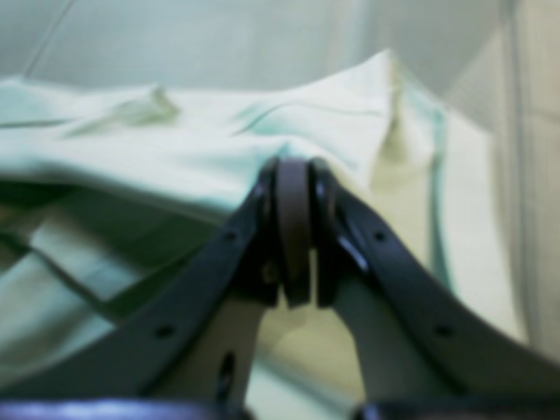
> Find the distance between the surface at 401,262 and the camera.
7.3 centimeters
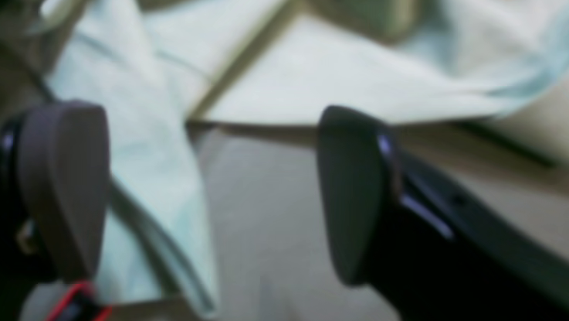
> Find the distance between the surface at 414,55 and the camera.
18.2 centimeters
